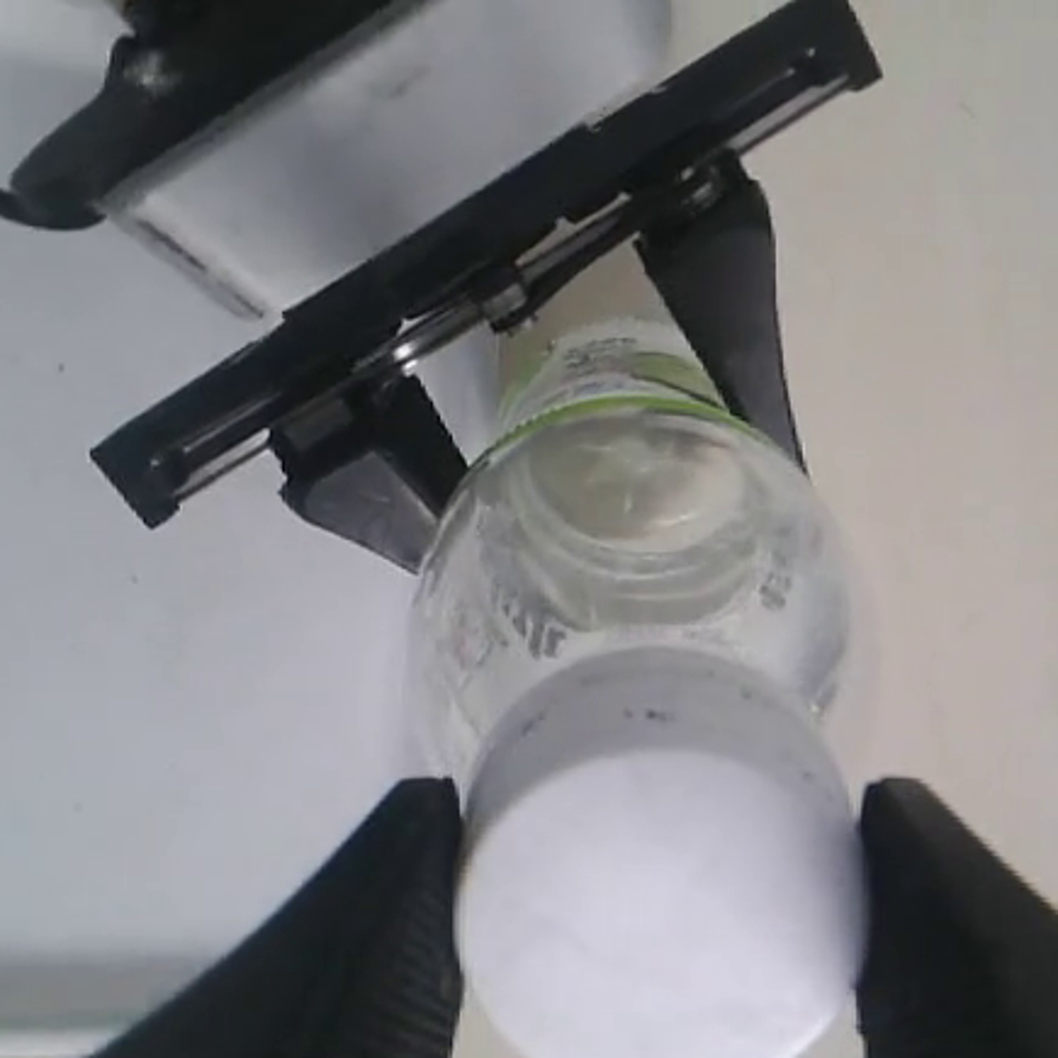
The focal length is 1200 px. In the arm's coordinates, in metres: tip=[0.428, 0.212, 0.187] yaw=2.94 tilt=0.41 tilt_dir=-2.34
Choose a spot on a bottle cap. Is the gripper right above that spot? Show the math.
Bottle cap: at (657, 888)
Spot straight below the gripper: (458, 645)
Gap right in the image: about -0.006 m (as if seen from straight overhead; perspective puts the point's pixel right of the landing spot)
Gap up in the image: about 0.005 m (as if seen from straight overhead; perspective puts the point's pixel below the landing spot)
Image right, in the arm's axes = (cos(yaw), sin(yaw)) = (cos(2.94), sin(2.94)) = (-0.980, 0.200)
Image up, in the arm's axes = (-sin(yaw), cos(yaw)) = (-0.200, -0.980)
Move = gap right * image right + gap up * image up = -0.006 * (-0.980, 0.200) + 0.005 * (-0.200, -0.980) = (0.005, -0.006) m
New position = tip + move = (0.428, 0.212) + (0.005, -0.006) = (0.433, 0.206) m
Distance to move = sqrt(0.005^2 + (-0.006)^2) = 0.008 m
Lined up (within 0.02 m)? 0.008 < 0.02, so yes
